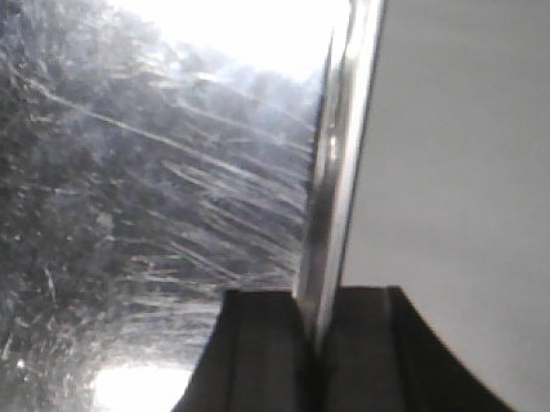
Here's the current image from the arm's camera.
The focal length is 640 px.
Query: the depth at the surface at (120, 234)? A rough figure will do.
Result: 7 inches or so.
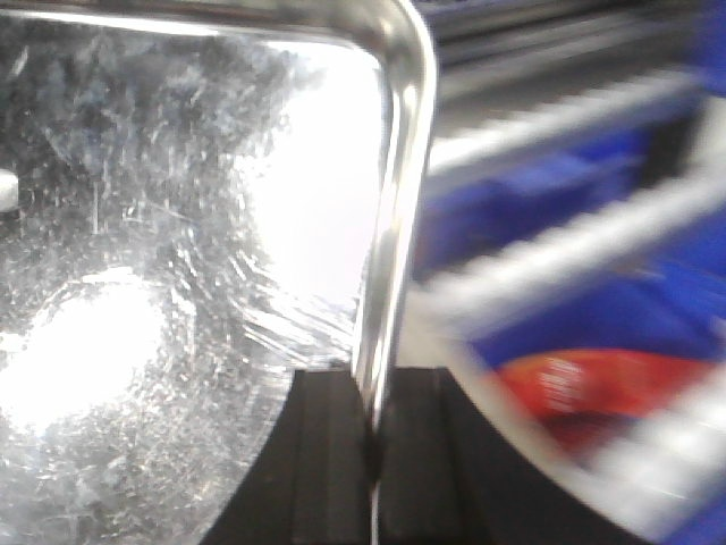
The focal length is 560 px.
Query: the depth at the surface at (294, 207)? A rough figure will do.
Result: 6 inches or so.
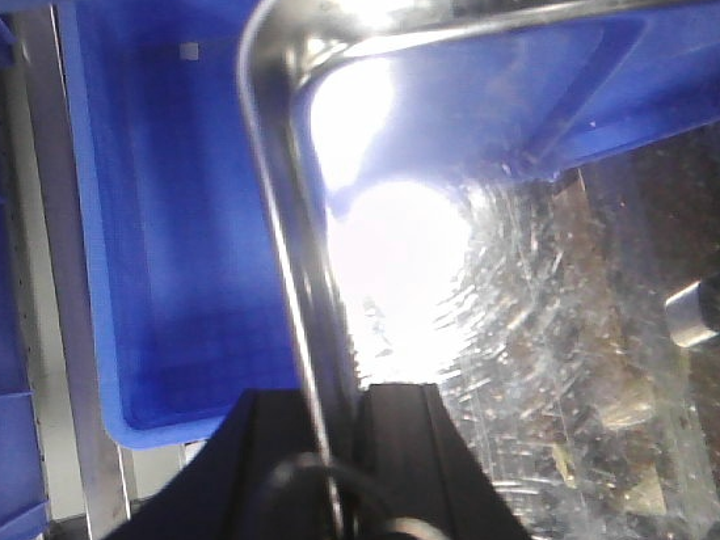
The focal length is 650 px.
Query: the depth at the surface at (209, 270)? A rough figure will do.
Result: 26 inches or so.
